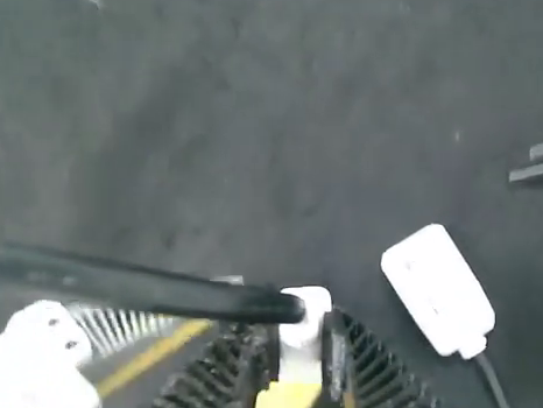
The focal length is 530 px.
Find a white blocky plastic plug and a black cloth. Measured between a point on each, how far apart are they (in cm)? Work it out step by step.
White blocky plastic plug: pixel (435, 282), depth ~ 21.8 cm
Black cloth: pixel (261, 131), depth ~ 24.7 cm
Difference across the image ~ 10.2 cm
Depth difference = 24.7 - 21.8 = 2.9 cm
Total distance = sqrt(difference across the image**2 + depth difference**2) = sqrt(10.2**2 + 2.9**2) = 10.6 cm
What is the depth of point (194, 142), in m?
0.250
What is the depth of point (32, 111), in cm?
25.9
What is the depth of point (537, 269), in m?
0.234
